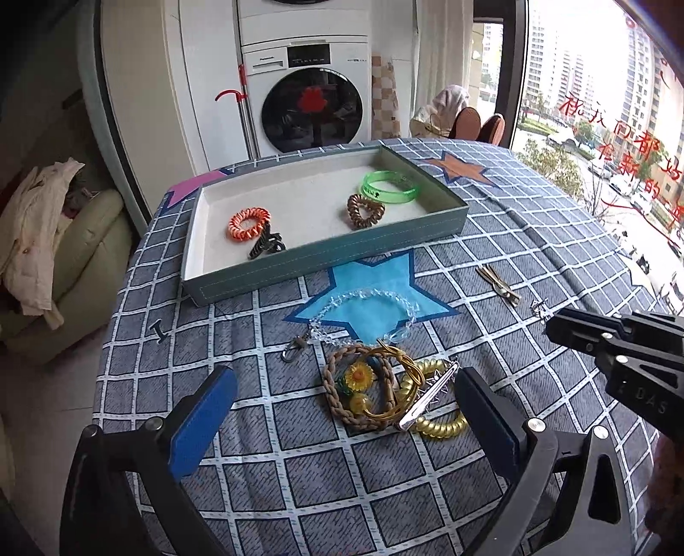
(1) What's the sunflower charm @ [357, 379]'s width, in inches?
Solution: The sunflower charm @ [357, 379]: about 0.9 inches.
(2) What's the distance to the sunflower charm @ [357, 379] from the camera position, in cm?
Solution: 16.4 centimeters from the camera.
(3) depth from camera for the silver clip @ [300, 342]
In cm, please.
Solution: Roughly 18.8 centimeters.
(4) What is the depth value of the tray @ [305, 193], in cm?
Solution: Roughly 33.5 centimeters from the viewpoint.
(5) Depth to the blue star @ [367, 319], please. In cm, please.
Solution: I'd say 20.5 centimeters.
